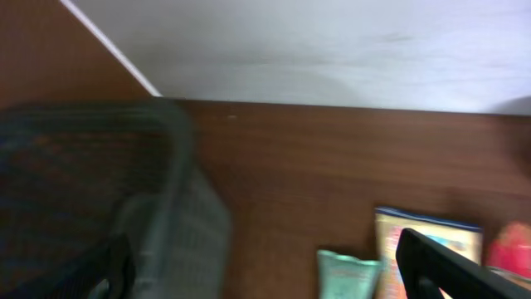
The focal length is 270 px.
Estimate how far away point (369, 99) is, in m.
0.531
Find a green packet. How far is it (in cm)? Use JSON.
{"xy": [349, 273], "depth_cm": 39.5}
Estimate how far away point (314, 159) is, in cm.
52.7
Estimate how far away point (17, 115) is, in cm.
32.7
